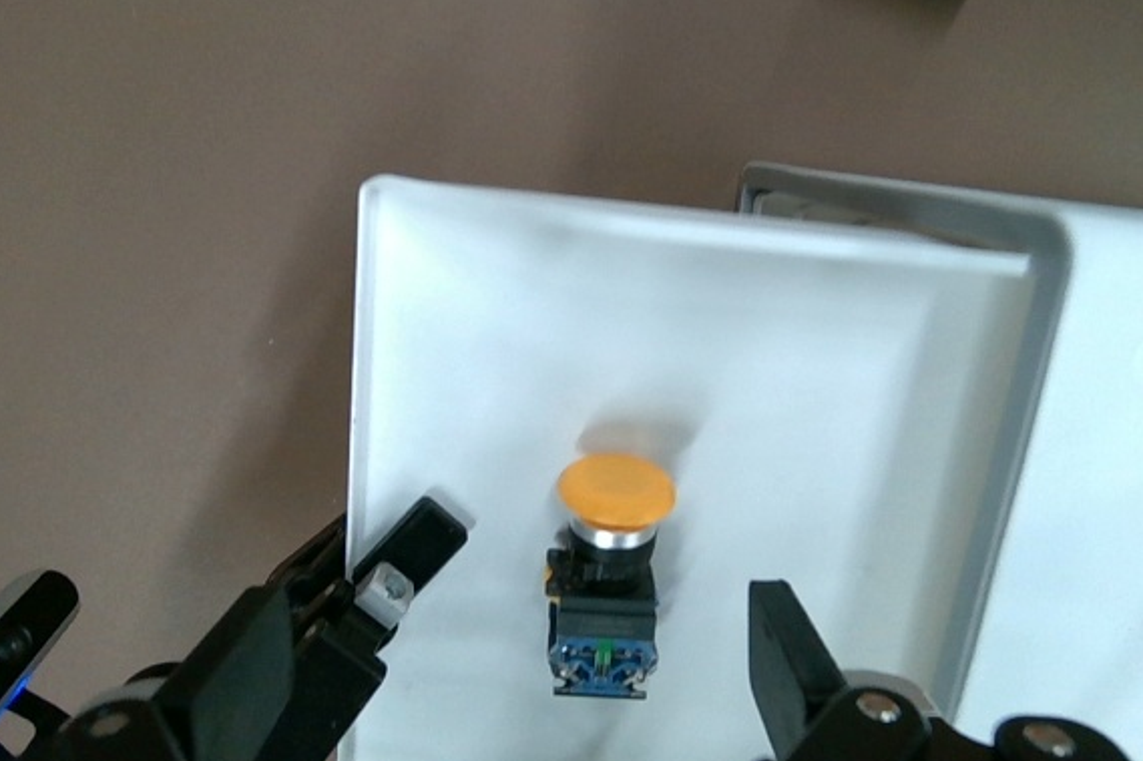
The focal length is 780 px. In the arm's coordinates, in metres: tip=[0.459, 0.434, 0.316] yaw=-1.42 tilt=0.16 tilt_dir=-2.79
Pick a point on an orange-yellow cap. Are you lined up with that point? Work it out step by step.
Orange-yellow cap: pixel (617, 490)
Going straight down, the gripper lands at: (525, 434)
Gap right in the picture ≈ 0.027 m
Gap up in the picture ≈ -0.013 m
Picture right, in the arm's axes = (cos(yaw), sin(yaw)) = (cos(-1.42), sin(-1.42)) = (0.150, -0.989)
Picture up, in the arm's axes = (-sin(yaw), cos(yaw)) = (0.989, 0.150)
Move = gap right * picture right + gap up * picture up = 0.027 * (0.150, -0.989) + (-0.013) * (0.989, 0.150) = (-0.009, -0.029) m
Target = tip + move = (0.459, 0.434) + (-0.009, -0.029) = (0.450, 0.405) m
Distance to move = sqrt((-0.009)^2 + (-0.029)^2) = 0.030 m
Lined up (within 0.02 m)? 0.030 >= 0.02, so no
